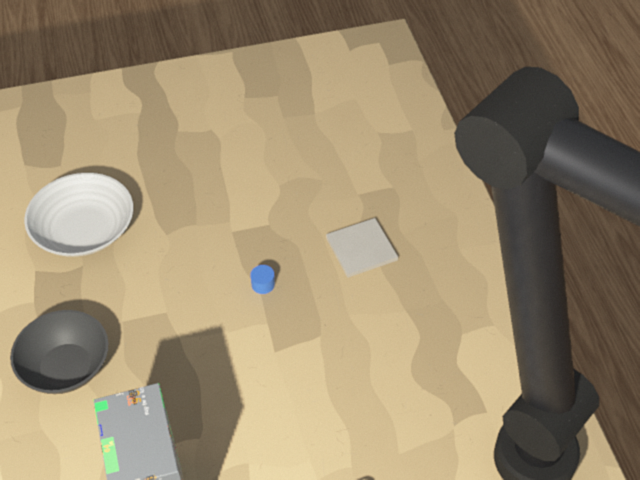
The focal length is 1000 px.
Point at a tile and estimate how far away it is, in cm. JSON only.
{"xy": [361, 247], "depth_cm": 129.0}
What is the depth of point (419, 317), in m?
1.230
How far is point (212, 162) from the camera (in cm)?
139.5
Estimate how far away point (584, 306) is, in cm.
204.5
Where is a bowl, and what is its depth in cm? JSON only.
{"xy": [59, 352], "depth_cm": 119.9}
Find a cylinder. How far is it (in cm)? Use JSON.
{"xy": [262, 279], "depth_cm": 124.2}
